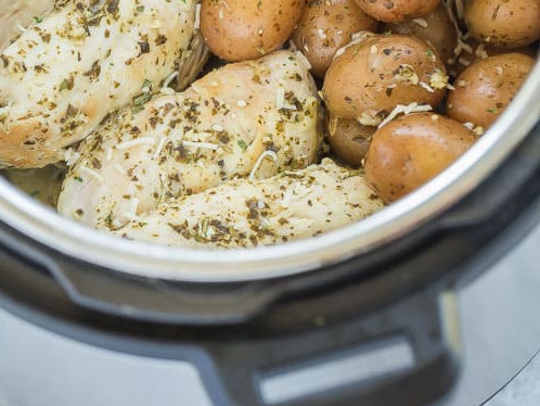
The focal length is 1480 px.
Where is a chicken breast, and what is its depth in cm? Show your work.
Pixel: (196, 140)
Opposite edges: (60, 199), (316, 90)
Size in pixels = √((316 − 60)² + (199 − 90)²) = 278 px
True size ≈ 10.7 cm
Depth = focal length × true size ÷ size in pixels = 1480 × 10.7 ÷ 278 = 57.0 cm
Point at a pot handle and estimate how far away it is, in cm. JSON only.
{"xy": [335, 376], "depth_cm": 45.8}
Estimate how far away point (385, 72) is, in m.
0.556
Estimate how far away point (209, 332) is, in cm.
46.5
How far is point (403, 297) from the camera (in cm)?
46.4
